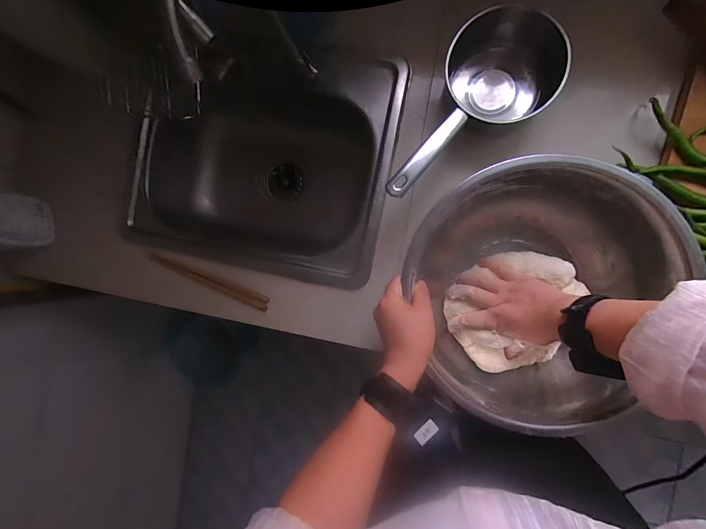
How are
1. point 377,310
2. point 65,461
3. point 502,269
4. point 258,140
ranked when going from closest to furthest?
point 377,310, point 502,269, point 258,140, point 65,461

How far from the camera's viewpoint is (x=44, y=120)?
0.683 m

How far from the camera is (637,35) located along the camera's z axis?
1.481 ft

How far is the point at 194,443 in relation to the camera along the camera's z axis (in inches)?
50.92

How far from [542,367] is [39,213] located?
35.42 inches

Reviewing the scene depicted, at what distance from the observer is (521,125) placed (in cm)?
48.5

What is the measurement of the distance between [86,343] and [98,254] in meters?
0.255

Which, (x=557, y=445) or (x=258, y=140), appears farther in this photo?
(x=258, y=140)

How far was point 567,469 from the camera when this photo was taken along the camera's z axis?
1.524 ft

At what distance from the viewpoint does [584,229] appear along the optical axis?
436 mm

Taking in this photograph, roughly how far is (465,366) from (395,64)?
1.554 feet

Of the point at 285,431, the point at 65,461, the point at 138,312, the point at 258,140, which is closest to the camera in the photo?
the point at 258,140

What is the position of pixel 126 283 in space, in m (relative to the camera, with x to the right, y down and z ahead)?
(-0.733, 0.061, 1.025)

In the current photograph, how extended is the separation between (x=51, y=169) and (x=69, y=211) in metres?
0.127

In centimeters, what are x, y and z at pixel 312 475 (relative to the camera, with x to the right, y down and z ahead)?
(-3.8, 20.1, 30.1)

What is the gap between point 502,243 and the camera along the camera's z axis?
48.6 cm

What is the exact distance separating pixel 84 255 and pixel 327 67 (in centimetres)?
84.7

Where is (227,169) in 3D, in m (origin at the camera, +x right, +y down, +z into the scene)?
(-0.265, -0.200, 0.668)

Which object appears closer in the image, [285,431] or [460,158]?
[460,158]

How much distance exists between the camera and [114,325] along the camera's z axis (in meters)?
0.977

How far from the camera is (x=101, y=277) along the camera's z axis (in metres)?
0.948

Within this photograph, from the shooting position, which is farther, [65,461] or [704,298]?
[65,461]

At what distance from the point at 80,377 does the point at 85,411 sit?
0.311 feet
